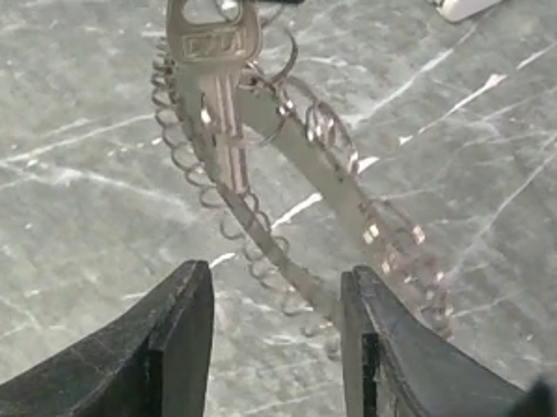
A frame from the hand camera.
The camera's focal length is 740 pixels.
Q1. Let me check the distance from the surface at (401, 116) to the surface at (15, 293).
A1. 27.0 centimetres

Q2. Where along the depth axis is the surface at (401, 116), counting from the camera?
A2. 49.4 centimetres

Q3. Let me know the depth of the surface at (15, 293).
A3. 44.0 centimetres

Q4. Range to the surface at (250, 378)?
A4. 40.6 centimetres

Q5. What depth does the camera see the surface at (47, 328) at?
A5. 42.8 centimetres

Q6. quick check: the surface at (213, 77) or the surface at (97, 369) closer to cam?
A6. The surface at (97, 369)

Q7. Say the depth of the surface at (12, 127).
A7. 50.6 centimetres

